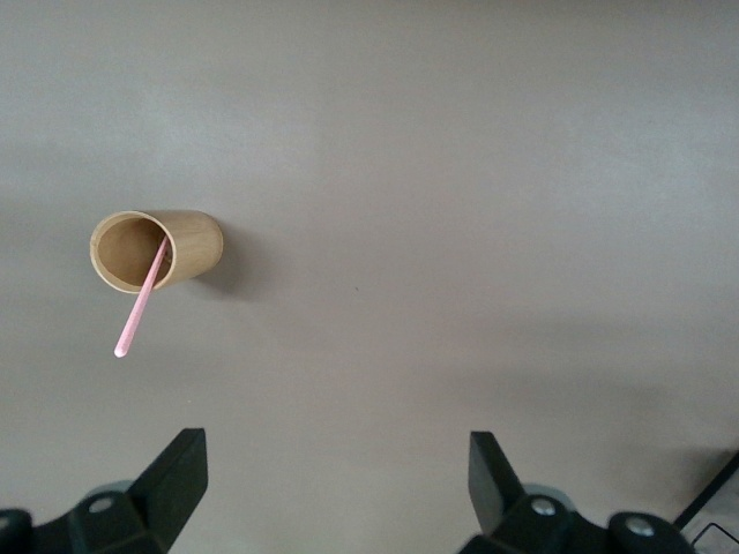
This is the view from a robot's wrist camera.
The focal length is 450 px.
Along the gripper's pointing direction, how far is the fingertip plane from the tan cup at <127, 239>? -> 31.7 centimeters
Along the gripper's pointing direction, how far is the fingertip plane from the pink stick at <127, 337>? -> 20.0 centimeters
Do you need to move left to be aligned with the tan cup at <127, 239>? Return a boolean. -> true
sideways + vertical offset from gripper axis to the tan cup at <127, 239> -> left 24.5 centimeters, up 6.5 centimeters
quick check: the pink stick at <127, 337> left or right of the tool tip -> left
